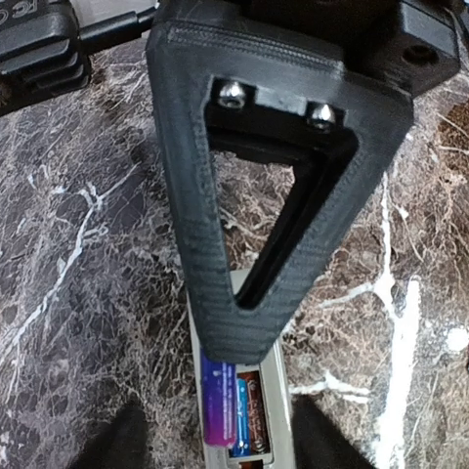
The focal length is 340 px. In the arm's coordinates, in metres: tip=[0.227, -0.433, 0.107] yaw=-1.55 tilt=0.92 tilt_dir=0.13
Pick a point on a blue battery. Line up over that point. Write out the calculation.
Blue battery: pixel (240, 449)
Going straight down, the gripper lands at: (240, 408)
Offset right in the picture ≈ 0.000 m
Offset up in the picture ≈ -0.023 m
Picture right, in the arm's axes = (cos(yaw), sin(yaw)) = (cos(-1.55), sin(-1.55)) = (0.021, -1.000)
Picture up, in the arm's axes = (-sin(yaw), cos(yaw)) = (1.000, 0.021)
Move = offset right * picture right + offset up * picture up = 0.000 * (0.021, -1.000) + (-0.023) * (1.000, 0.021) = (-0.023, 0.000) m
New position = tip + move = (0.227, -0.433) + (-0.023, 0.000) = (0.204, -0.433) m
Distance to move = sqrt((-0.023)^2 + 0.000^2) = 0.023 m
Already lined up (within 0.02 m)? 0.023 >= 0.02, so no
